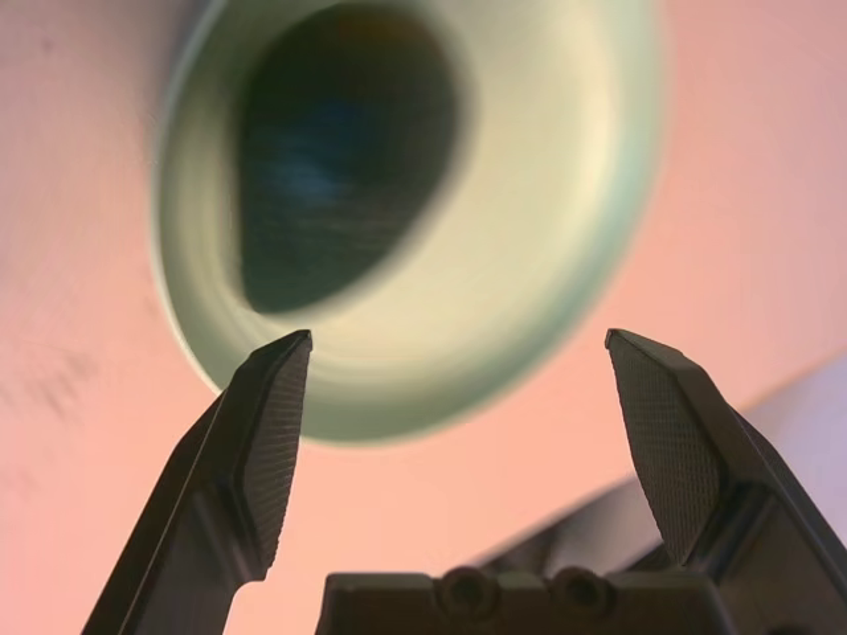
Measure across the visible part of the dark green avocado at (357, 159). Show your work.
Real span ≈ 7.3 cm
Opposite edges: (238, 159), (449, 159)
Span in pixels = 449 - 238 = 211 px
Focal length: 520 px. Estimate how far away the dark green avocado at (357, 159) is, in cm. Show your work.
Depth = focal length · real span / span in pixels = 520 · 7.3 / 211 = 18.0 cm
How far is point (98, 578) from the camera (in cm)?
22.4
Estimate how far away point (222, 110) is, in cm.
14.7
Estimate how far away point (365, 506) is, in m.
0.29
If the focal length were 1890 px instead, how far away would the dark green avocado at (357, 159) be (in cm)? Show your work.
Depth = focal length · real span / span in pixels = 1890 · 7.3 / 211 = 65.4 cm
